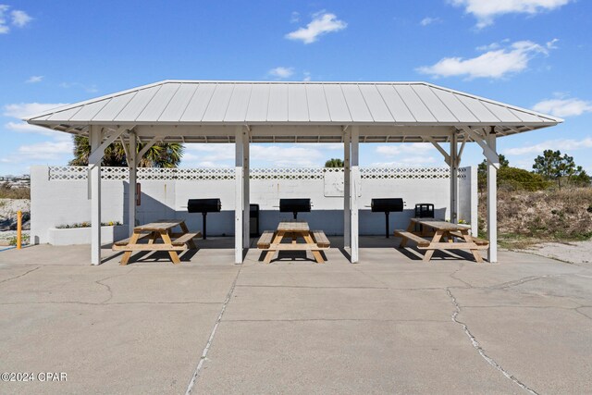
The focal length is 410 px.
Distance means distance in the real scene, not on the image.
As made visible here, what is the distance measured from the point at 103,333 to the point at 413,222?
845 centimetres

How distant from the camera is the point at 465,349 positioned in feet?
12.3

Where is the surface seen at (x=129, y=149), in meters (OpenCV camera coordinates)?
(-4.16, -1.20, 10.23)

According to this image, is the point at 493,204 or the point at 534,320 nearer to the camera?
the point at 534,320

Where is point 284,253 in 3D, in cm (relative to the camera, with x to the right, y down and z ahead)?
(-26, 129, 938)

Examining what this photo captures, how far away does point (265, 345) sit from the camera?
3.83 metres

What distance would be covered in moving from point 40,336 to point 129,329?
830mm

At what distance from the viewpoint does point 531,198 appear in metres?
17.1

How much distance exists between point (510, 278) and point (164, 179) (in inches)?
391

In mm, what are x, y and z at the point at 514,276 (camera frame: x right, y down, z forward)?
(3703, 1331, 6953)

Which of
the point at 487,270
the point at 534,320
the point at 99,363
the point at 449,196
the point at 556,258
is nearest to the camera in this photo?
the point at 99,363

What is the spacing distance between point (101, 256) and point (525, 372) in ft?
27.0

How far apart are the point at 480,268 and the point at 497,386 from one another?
4932 mm

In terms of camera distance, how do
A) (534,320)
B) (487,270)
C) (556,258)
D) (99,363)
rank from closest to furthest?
1. (99,363)
2. (534,320)
3. (487,270)
4. (556,258)

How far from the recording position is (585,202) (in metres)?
15.9

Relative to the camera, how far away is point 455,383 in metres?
3.08

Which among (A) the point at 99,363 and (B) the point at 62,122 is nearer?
(A) the point at 99,363

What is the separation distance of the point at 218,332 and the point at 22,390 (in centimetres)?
169

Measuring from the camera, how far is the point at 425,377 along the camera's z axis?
10.4 feet

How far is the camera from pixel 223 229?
12953 mm

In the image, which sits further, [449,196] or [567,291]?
[449,196]

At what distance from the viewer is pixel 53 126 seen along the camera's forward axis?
795 centimetres

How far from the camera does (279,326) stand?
438 cm
